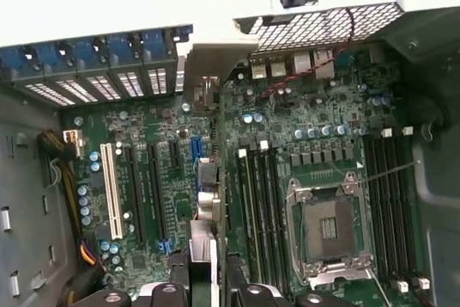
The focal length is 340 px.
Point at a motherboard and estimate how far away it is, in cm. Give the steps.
Location: (317, 177)
Opposite edges: (82, 218), (413, 190)
Size in the image = sqrt((413 - 82)^2 + (218 - 190)^2) = 332 px
Physical size ≈ 31.5 cm
Depth = focal length * physical size / size in the image = 340 * 31.5 / 332 = 32.3 cm
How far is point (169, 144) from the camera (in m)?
0.308
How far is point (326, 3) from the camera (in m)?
0.170
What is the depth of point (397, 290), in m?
0.311
